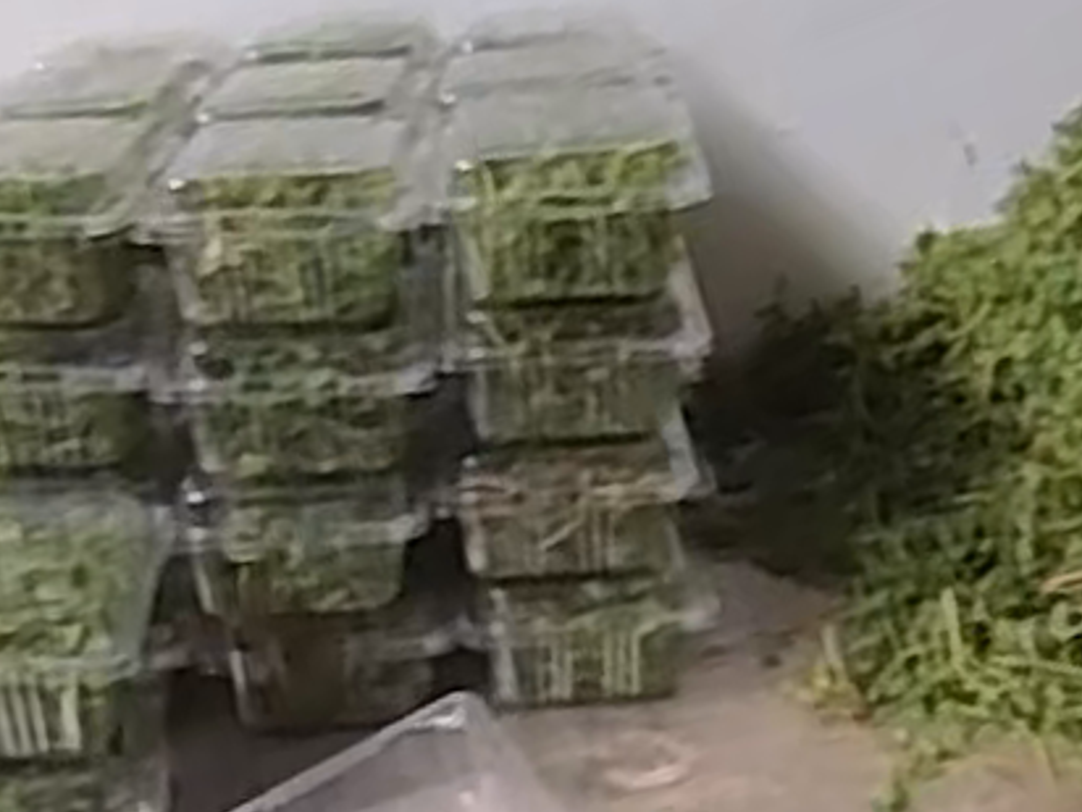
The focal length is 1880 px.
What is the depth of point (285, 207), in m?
0.769
